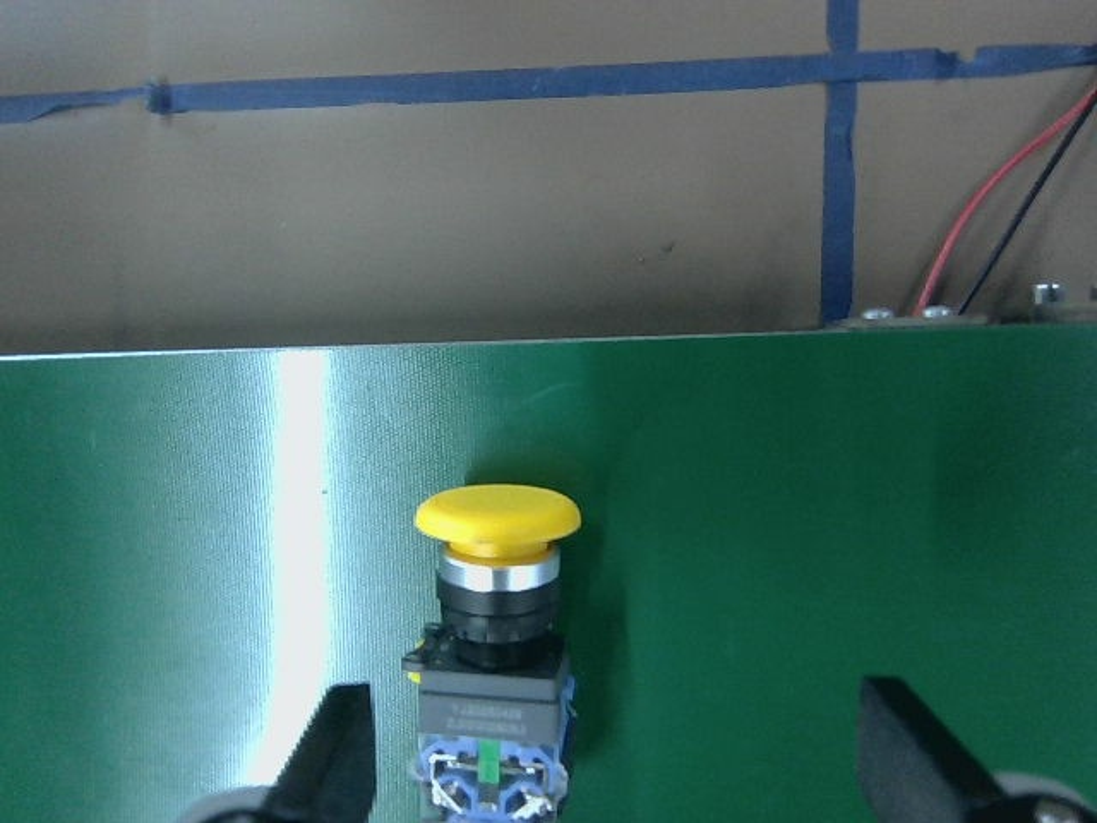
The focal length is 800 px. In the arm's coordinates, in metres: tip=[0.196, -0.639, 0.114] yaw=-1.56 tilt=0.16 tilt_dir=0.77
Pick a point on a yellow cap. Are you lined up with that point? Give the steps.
Yellow cap: pixel (489, 523)
Spot straight below the gripper: (618, 630)
Gap right in the image ~ -0.029 m
Gap up in the image ~ 0.032 m
Image right, in the arm's axes = (cos(yaw), sin(yaw)) = (cos(-1.56), sin(-1.56)) = (0.011, -1.000)
Image up, in the arm's axes = (-sin(yaw), cos(yaw)) = (1.000, 0.011)
Move = gap right * image right + gap up * image up = -0.029 * (0.011, -1.000) + 0.032 * (1.000, 0.011) = (0.032, 0.029) m
New position = tip + move = (0.196, -0.639) + (0.032, 0.029) = (0.228, -0.610) m
Length of the move = sqrt(0.032**2 + 0.029**2) = 0.043 m
Lined up (within 0.02 m)? 0.043 >= 0.02, so no
